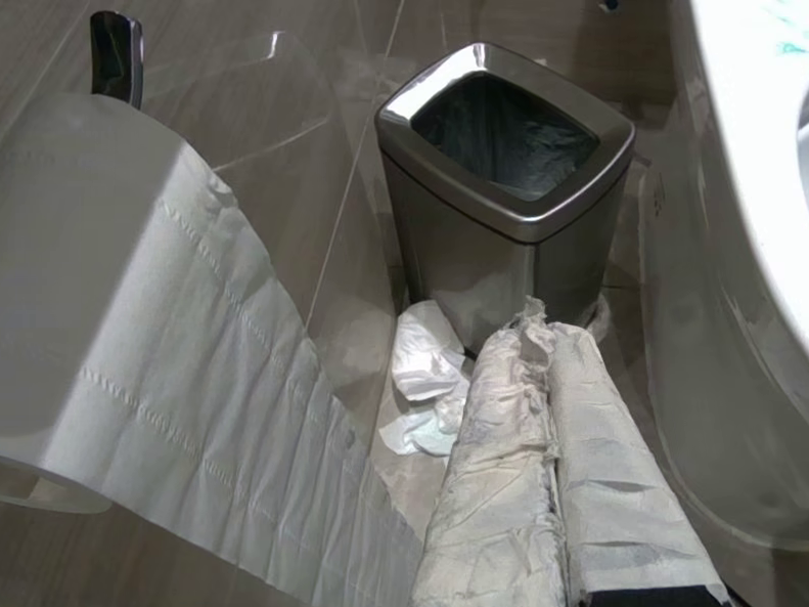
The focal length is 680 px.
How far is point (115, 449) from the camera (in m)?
0.164
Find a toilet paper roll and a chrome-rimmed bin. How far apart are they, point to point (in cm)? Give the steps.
Toilet paper roll: at (54, 307), depth ≈ 15.5 cm
Chrome-rimmed bin: at (505, 196), depth ≈ 59.2 cm
Offset in the image plane ≈ 18.7 cm
Depth offset = 59.2 - 15.5 = 43.7 cm
Distance = √(offset in the image plane² + depth offset²) = √(18.7² + 43.7²) = 47.5 cm
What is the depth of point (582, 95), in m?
0.660
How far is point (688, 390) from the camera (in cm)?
73.3
